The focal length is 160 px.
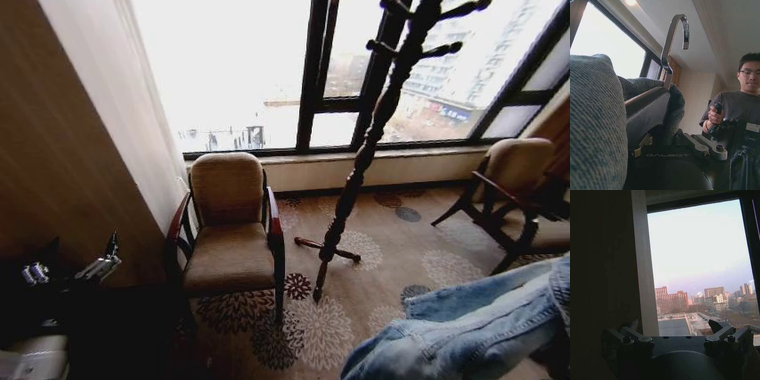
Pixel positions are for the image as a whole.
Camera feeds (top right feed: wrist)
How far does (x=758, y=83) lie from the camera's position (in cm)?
112.8

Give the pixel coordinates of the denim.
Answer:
[573,118]

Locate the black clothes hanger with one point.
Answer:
[648,99]

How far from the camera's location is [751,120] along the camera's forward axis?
3.493 ft

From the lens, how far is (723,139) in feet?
3.59

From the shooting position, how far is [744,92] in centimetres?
119.7
